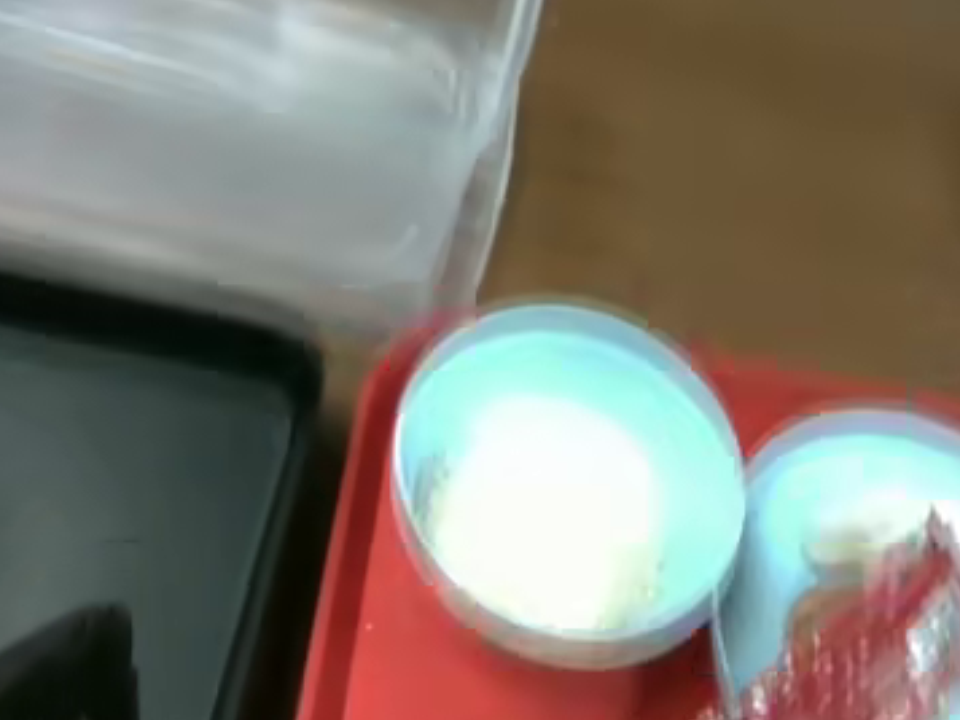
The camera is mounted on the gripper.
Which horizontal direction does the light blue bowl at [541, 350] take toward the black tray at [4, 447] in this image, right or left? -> left
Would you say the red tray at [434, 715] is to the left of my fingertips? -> yep
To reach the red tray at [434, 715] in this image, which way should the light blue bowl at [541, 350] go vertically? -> down
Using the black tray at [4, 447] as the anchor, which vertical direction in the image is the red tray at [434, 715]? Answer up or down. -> down
